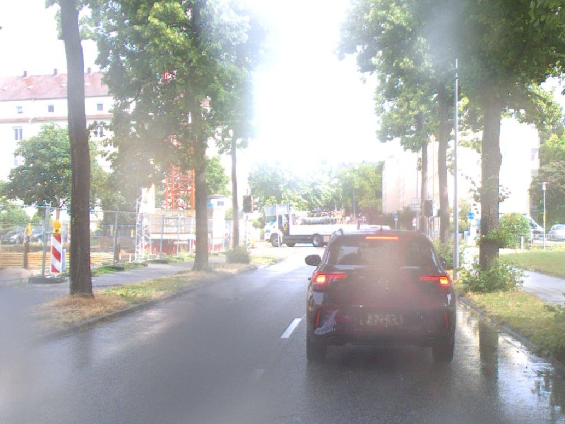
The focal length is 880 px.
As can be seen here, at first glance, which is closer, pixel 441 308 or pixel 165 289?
pixel 441 308

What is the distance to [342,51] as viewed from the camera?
33.6 m

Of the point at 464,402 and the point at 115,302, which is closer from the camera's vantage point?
the point at 464,402

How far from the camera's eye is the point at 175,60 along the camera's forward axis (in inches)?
1073

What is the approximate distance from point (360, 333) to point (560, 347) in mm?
2231

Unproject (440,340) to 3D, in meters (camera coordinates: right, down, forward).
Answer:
(1.74, 1.36, 9.65)

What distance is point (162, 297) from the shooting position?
2124 cm

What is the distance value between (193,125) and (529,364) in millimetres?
19877

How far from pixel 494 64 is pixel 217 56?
374 inches

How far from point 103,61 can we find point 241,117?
510 cm

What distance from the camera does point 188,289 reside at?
24033 millimetres

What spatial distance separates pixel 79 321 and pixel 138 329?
0.97 metres

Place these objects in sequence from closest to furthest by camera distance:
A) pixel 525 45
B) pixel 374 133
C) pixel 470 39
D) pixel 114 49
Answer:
pixel 525 45 → pixel 470 39 → pixel 114 49 → pixel 374 133

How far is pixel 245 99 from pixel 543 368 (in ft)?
78.3

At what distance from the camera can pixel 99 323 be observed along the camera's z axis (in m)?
15.9

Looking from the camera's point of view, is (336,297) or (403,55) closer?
(336,297)

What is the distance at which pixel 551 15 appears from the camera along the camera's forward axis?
10.3 m

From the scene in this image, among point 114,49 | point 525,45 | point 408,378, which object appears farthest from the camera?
point 114,49

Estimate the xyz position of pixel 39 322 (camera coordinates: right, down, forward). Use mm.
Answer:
(-3879, 1692, 14668)

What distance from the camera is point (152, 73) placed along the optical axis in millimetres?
27554

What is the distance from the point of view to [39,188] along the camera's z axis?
265ft

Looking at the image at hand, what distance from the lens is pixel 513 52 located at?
20297 mm

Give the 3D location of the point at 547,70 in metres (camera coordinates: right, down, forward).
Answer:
(6.41, -3.28, 20.95)
